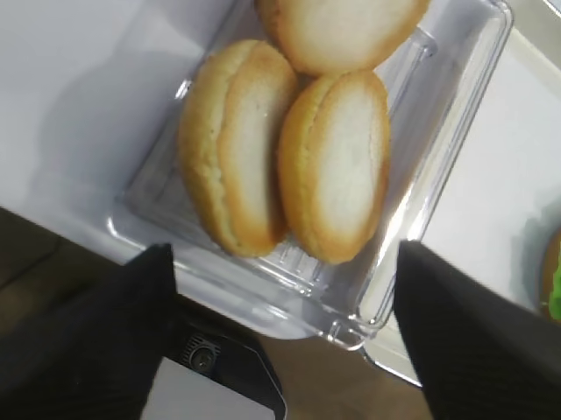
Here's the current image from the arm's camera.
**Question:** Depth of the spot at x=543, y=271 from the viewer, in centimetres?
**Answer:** The depth is 30.6 centimetres.

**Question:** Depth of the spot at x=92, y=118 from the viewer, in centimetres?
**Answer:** The depth is 20.9 centimetres.

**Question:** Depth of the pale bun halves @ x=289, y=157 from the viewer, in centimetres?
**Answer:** The depth is 17.8 centimetres.

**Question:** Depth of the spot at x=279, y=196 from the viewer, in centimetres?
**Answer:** The depth is 19.8 centimetres.

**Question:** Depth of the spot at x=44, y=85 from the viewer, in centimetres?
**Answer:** The depth is 20.3 centimetres.

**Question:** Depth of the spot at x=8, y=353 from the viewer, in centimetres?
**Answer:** The depth is 6.5 centimetres.

